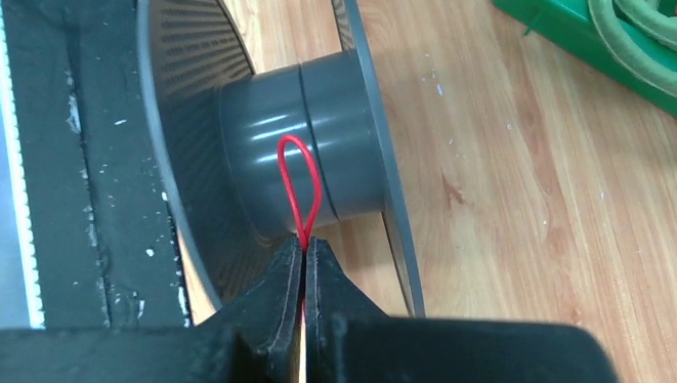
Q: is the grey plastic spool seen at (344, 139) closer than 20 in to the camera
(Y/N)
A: Y
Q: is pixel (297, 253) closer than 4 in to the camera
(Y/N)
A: N
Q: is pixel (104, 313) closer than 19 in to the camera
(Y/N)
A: Y
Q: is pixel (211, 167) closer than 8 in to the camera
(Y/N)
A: Y
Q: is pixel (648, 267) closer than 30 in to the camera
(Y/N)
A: Y
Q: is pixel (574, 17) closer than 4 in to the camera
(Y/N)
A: N
